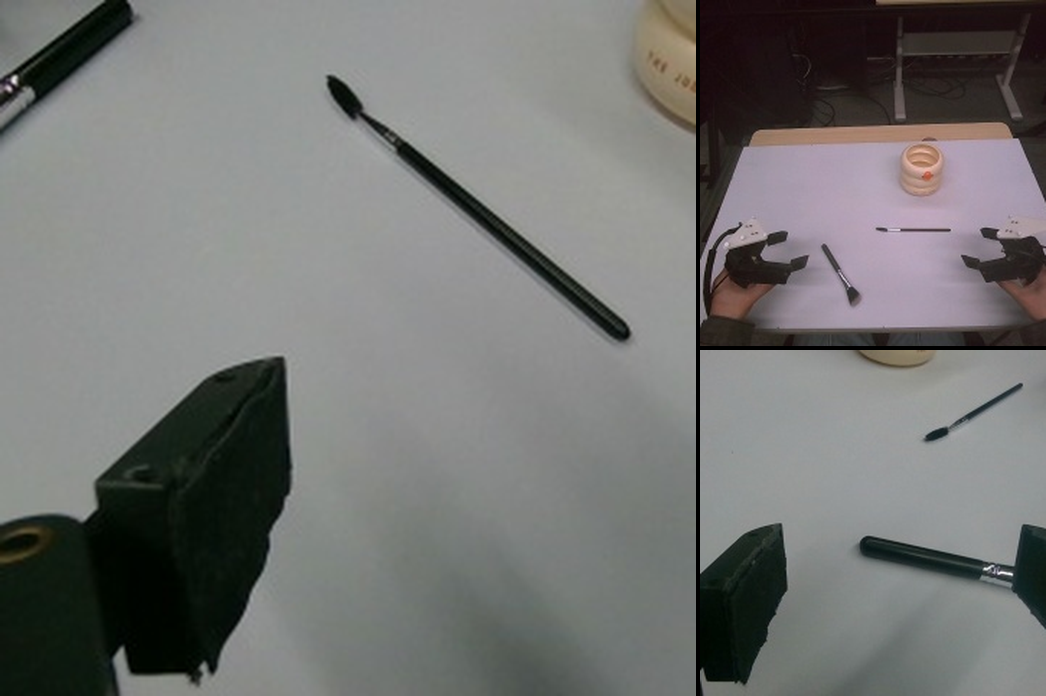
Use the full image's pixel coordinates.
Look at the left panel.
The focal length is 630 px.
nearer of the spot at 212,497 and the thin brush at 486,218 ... spot at 212,497
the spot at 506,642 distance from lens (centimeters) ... 13.6
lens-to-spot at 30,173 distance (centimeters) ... 26.8
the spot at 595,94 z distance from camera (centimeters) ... 25.1
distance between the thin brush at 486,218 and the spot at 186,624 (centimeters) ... 17.2
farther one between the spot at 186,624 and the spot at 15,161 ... spot at 15,161
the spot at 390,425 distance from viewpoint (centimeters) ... 17.4
